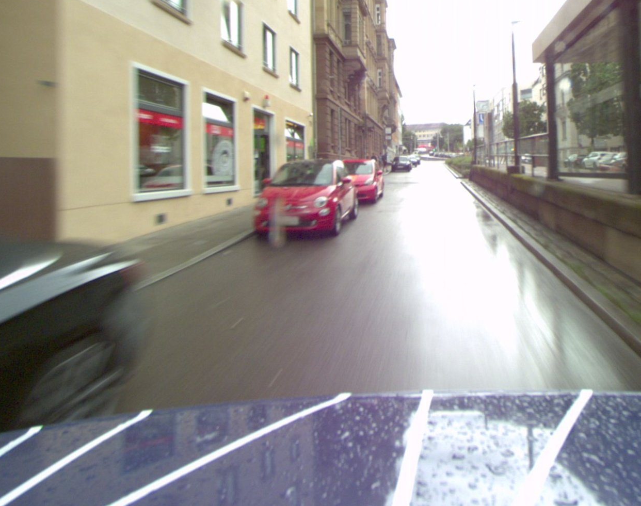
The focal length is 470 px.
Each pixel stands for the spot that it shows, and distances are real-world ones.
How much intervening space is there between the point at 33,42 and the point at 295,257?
506 cm

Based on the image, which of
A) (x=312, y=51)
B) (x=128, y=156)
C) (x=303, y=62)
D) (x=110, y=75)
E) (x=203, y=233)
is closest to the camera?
(x=110, y=75)

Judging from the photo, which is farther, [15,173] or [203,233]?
[203,233]

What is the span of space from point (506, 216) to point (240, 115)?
8163 mm

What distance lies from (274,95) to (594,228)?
13.7 m

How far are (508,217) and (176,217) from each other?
7380 mm

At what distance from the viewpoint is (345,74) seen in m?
29.1

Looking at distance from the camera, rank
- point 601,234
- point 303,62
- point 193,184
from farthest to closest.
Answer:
point 303,62
point 193,184
point 601,234

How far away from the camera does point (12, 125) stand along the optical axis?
794cm

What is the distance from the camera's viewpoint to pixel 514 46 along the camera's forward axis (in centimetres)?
1064

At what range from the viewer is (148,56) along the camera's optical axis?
9.77 m

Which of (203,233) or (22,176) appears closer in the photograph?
(22,176)

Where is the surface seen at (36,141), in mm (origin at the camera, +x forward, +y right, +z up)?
(7899, -4046, 1730)

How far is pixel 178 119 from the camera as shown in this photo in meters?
11.0

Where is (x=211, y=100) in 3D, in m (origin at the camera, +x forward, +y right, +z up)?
(12.47, -2.68, 3.92)

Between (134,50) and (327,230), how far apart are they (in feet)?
16.4

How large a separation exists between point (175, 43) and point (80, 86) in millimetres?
3155

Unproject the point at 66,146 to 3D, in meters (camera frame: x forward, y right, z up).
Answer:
(8.06, -3.72, 1.69)

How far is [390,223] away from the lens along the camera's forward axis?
1144cm

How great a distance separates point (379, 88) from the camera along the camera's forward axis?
1903 inches

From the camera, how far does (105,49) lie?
859 centimetres

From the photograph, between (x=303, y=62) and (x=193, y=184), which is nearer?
(x=193, y=184)

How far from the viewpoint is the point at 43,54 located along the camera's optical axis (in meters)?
7.62
